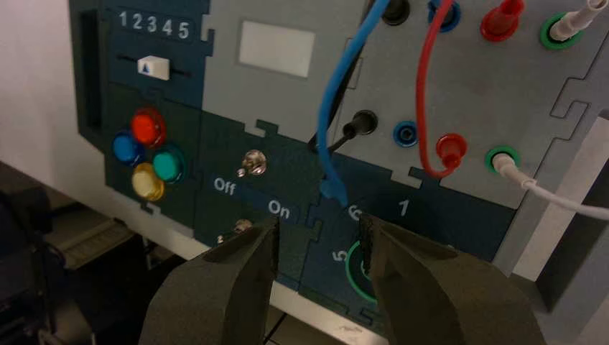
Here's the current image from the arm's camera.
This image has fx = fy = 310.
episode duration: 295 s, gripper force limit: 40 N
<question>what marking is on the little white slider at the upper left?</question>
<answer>a small blue triangle</answer>
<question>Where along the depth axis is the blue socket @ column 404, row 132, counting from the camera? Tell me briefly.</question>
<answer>Around 16cm.</answer>
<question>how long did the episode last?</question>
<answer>The episode lasted 295 s.</answer>
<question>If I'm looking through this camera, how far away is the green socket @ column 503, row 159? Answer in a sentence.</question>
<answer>It's 14cm away.</answer>
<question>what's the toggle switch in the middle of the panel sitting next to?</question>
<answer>The toggle switch is next to the word "Off".</answer>
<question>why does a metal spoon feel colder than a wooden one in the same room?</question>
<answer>Metal conducts heat away from your hand faster than wood does, so it feels colder even at the same temperature.</answer>
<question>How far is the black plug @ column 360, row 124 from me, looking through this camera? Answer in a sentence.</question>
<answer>The camera is 16cm from the black plug @ column 360, row 124.</answer>
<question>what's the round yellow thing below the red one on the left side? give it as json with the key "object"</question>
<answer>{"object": "button"}</answer>
